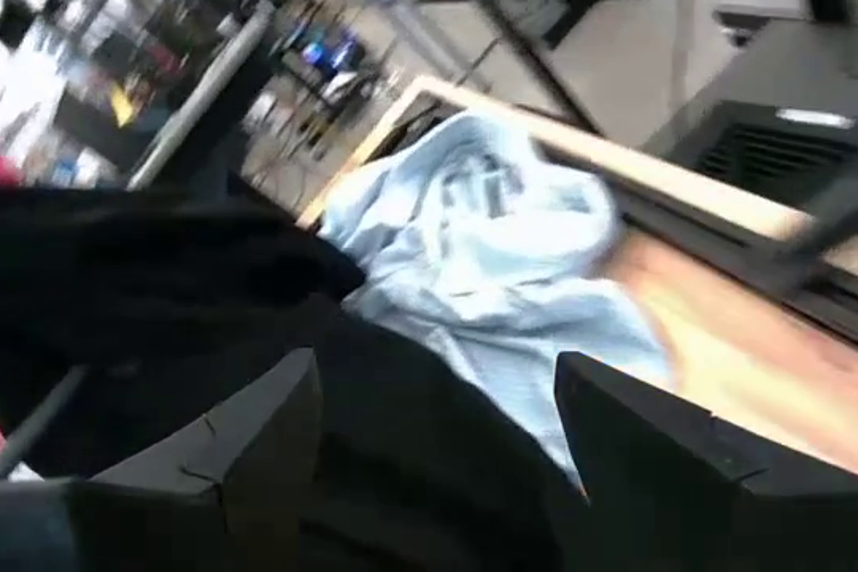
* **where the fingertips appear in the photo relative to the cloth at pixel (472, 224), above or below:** Below
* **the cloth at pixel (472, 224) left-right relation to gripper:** Right
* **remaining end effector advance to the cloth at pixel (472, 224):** 29 centimetres
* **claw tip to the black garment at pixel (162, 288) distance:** 20 centimetres
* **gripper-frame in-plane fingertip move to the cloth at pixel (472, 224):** 5 centimetres to the right / 4 centimetres down
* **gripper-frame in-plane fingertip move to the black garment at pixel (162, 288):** 13 centimetres to the left / 4 centimetres down
